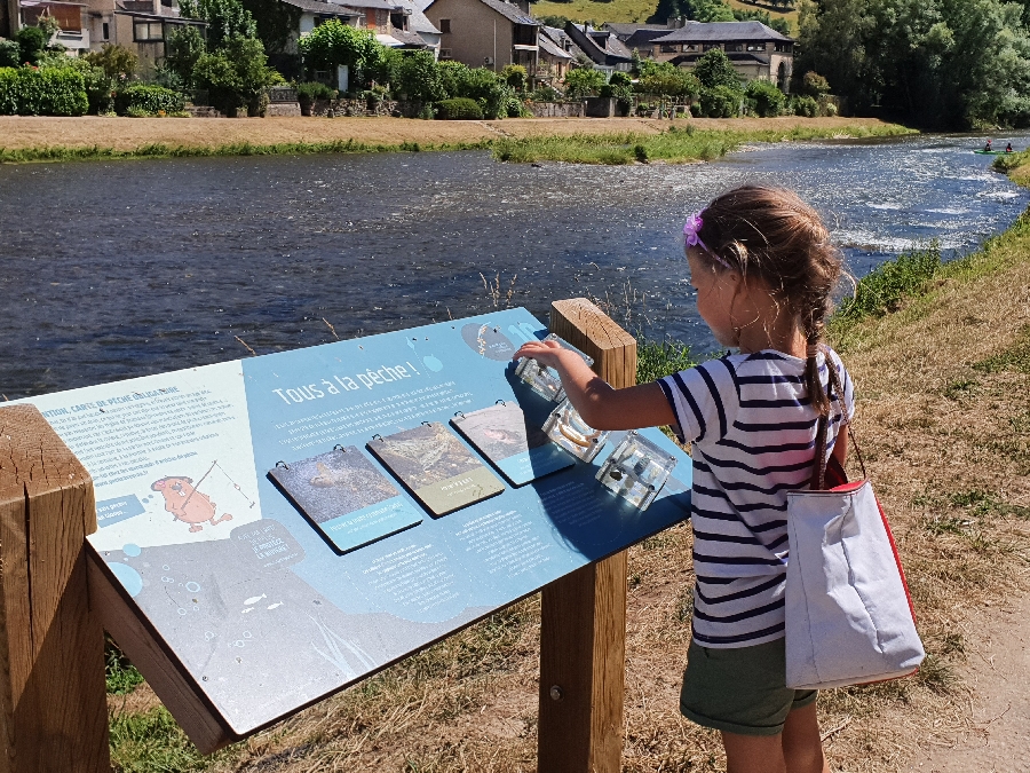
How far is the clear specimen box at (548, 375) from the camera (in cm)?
265.2
